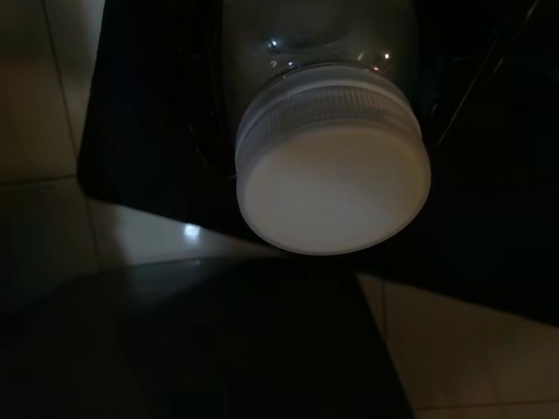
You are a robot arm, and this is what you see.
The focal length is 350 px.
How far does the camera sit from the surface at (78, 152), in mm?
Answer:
about 568 mm
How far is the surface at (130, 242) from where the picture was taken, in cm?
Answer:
about 58.9 cm
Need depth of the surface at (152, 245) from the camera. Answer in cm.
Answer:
about 58.5 cm
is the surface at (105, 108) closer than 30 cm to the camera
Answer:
no
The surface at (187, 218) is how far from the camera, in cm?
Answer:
about 57.9 cm
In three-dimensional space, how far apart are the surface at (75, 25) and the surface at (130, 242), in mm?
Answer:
about 345 mm
